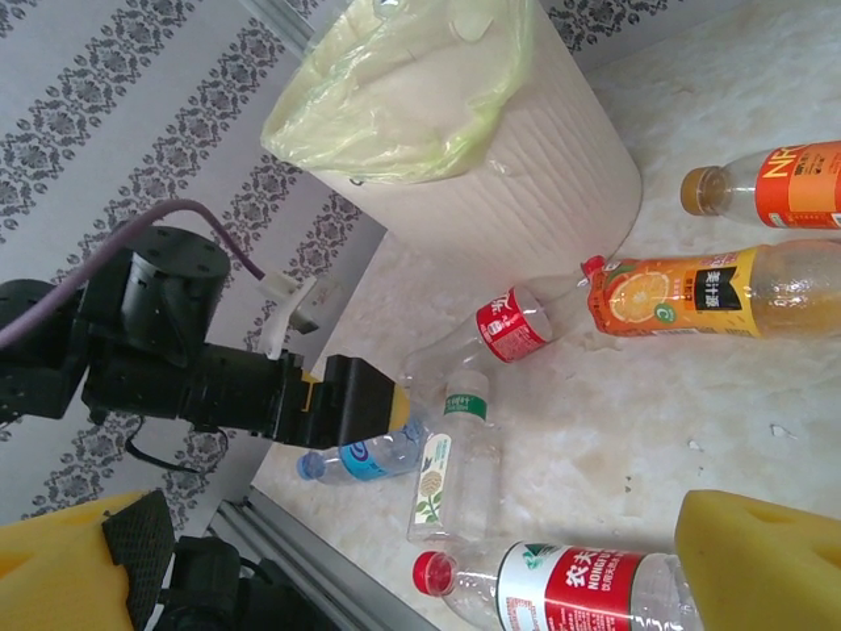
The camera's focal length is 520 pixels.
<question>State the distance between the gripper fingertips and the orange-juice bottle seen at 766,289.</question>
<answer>317 millimetres</answer>
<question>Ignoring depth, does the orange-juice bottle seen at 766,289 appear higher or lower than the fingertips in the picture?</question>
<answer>higher</answer>
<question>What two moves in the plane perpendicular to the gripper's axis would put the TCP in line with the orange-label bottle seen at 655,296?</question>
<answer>171 millimetres right, 75 millimetres down</answer>
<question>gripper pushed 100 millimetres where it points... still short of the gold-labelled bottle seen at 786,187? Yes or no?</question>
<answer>yes</answer>
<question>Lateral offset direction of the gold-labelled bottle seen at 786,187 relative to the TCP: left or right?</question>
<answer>right</answer>
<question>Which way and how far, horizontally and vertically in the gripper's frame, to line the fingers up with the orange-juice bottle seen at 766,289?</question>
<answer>216 millimetres right, 49 millimetres down</answer>
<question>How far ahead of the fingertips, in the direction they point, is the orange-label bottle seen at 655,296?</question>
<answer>276 millimetres</answer>
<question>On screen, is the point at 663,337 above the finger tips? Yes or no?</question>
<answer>yes</answer>
